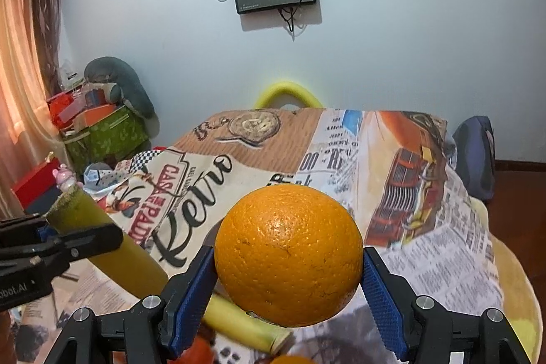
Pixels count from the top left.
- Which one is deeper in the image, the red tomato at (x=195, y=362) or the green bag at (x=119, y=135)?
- The green bag.
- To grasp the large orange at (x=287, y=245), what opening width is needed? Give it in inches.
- Around 2.4 inches.
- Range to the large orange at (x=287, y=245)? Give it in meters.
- Around 0.085 meters.
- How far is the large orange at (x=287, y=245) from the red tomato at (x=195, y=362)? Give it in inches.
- Around 7.8 inches.
